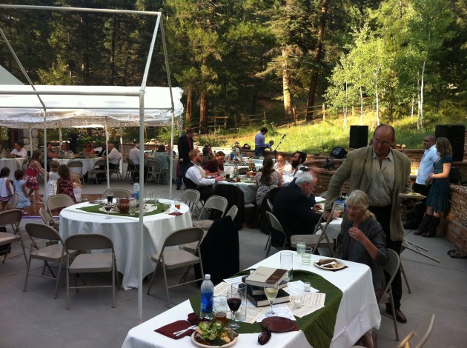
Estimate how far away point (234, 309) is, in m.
2.369
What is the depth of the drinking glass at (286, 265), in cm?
314.6
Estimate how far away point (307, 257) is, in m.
3.410
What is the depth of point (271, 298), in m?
2.545
